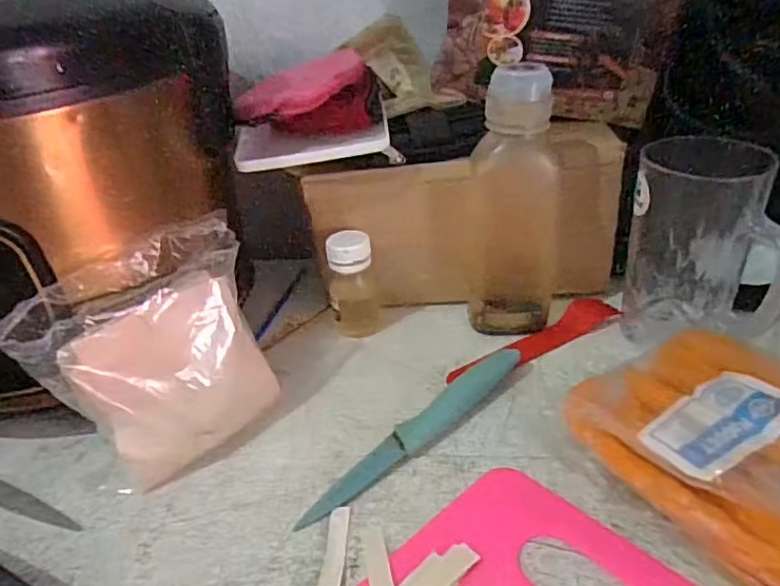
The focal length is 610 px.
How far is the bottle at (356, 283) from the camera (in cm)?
45.7
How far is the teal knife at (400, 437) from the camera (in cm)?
37.0
